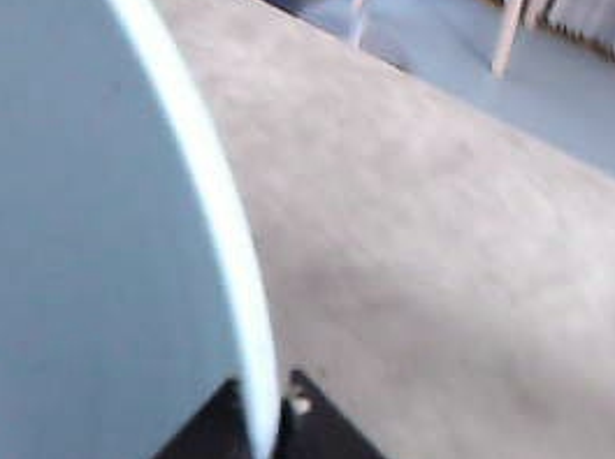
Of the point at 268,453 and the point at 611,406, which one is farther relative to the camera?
the point at 611,406

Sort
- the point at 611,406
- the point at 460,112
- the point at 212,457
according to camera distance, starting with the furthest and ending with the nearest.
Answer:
the point at 460,112 > the point at 611,406 > the point at 212,457

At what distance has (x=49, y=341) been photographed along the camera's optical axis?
0.155 metres

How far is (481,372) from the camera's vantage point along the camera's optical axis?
59.3 cm

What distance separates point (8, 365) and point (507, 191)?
64.9cm

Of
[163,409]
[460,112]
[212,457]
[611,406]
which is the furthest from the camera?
[460,112]

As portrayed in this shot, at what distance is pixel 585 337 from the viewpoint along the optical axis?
25.72 inches

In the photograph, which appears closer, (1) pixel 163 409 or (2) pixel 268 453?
(2) pixel 268 453

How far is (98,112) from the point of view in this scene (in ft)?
0.447

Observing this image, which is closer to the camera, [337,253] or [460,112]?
[337,253]

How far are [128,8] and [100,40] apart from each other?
0.022 meters

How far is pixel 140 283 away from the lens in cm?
14.1

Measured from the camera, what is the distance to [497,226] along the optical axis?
2.403 feet

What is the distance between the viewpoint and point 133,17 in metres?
0.111

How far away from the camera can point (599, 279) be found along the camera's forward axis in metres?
0.716

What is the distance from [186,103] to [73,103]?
0.107 feet

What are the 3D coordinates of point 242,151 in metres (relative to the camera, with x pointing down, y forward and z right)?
(-0.053, 0.708, -0.044)

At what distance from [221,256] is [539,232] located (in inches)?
25.62

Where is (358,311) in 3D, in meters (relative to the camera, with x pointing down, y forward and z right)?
(0.047, 0.604, 0.029)

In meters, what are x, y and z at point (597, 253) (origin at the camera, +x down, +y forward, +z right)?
(0.017, 0.741, 0.201)

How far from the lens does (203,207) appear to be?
11.3 centimetres

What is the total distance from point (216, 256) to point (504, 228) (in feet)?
2.087

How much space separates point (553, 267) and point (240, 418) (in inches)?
24.29
